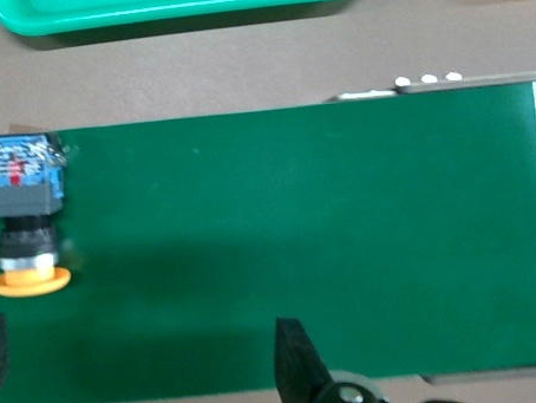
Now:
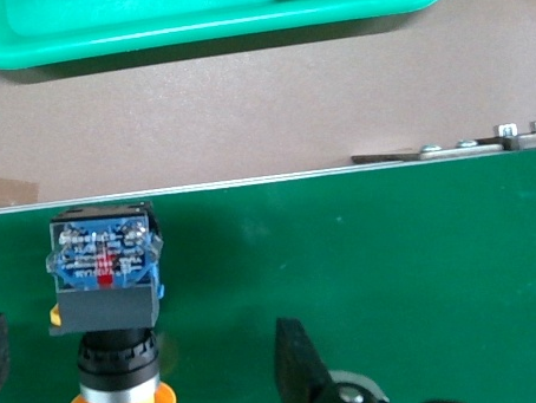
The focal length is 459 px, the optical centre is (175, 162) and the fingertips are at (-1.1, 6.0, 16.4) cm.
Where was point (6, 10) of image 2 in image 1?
out of view
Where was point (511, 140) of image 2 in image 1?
[403, 87]
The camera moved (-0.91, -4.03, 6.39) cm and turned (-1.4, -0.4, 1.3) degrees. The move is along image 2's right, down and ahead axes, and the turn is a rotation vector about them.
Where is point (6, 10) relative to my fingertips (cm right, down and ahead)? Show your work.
Same point in image 1: out of view, so can't triangulate
Estimated depth ≈ 24.7 cm
Right of the camera ≈ -9.2 cm
Down from the camera ≈ -8.3 cm
Offset = (right, down, depth) - fingertips = (-9.2, -8.3, 24.7) - (-1.1, 6.0, 16.4) = (-8.1, -14.3, 8.3) cm
Would the fingertips close on that exact spot? no
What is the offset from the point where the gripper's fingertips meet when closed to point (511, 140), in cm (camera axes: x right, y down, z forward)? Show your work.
Same point in image 1: (403, 87)
Lens distortion: small
With the camera's turn undone = (403, 87) rotated by (1.4, 0.4, -1.3) degrees = (406, 70)
Shift in x = 406 - 511 = -105 px
Pixels from centre = 406 - 175 = 231 px
Depth = (focal length · move right - pixels from centre · move ahead) / shift = (459 · (-0.91) - 231 · 6.39) / (-105) = (-417.69 - 1476.09) / (-105) = -1893.78 / (-105) = 18.0 cm
Right of the camera ≈ 13.4 cm
Down from the camera ≈ -0.9 cm
Offset = (right, down, depth) - fingertips = (13.4, -0.9, 18.0) - (-1.1, 6.0, 16.4) = (14.5, -6.9, 1.6) cm
Would the fingertips close on that exact spot? no
